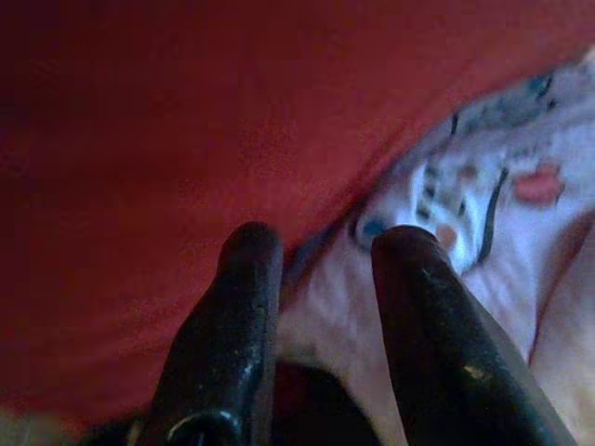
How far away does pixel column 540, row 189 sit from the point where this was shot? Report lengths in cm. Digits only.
41.9
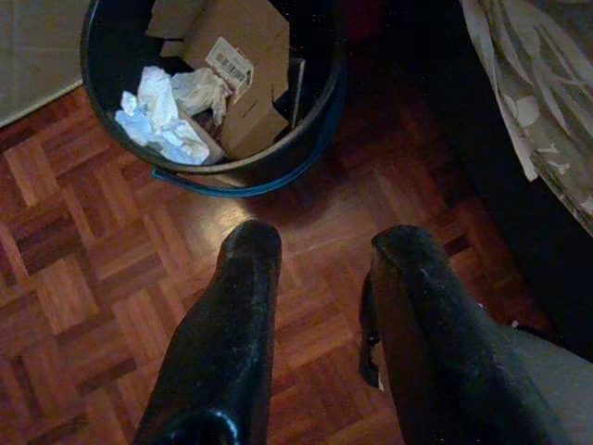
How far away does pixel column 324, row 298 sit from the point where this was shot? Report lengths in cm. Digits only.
62.6
